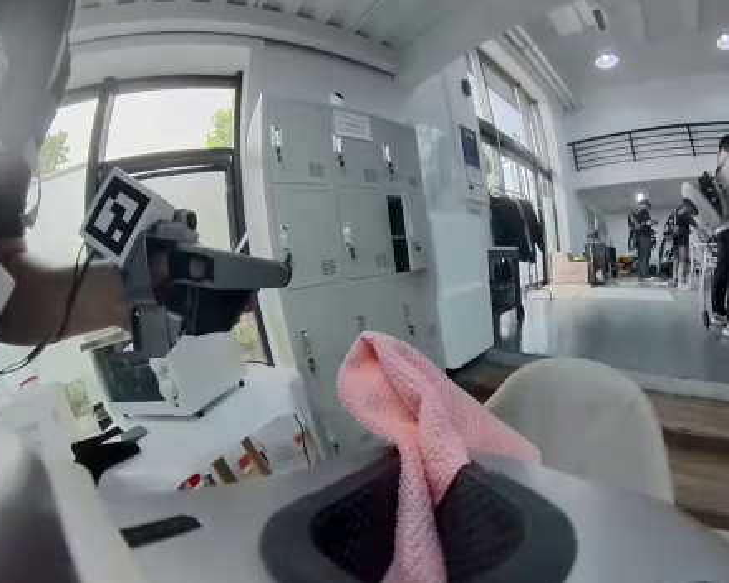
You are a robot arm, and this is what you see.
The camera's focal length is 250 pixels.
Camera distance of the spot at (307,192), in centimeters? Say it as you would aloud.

one hundred nine centimetres

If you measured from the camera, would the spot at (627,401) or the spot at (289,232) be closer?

the spot at (627,401)

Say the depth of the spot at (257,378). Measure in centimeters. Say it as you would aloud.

seventy-five centimetres

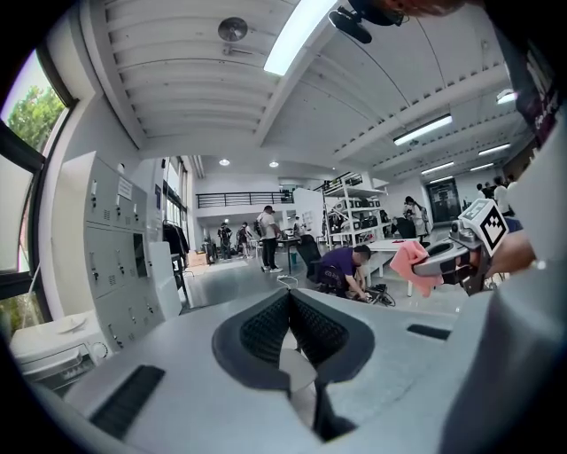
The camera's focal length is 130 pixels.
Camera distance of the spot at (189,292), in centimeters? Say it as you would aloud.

two hundred seven centimetres

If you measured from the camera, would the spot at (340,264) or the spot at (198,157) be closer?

the spot at (340,264)

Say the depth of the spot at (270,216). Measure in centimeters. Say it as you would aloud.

three hundred nineteen centimetres

